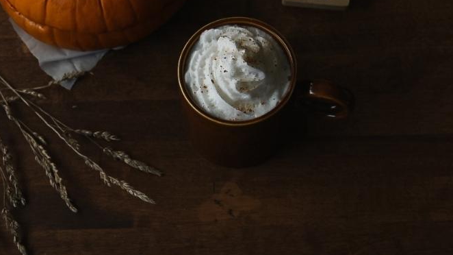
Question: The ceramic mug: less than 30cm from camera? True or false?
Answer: false

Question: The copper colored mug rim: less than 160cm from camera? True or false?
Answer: true

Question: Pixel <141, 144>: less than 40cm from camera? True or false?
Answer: false

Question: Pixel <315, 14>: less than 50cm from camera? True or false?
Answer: false

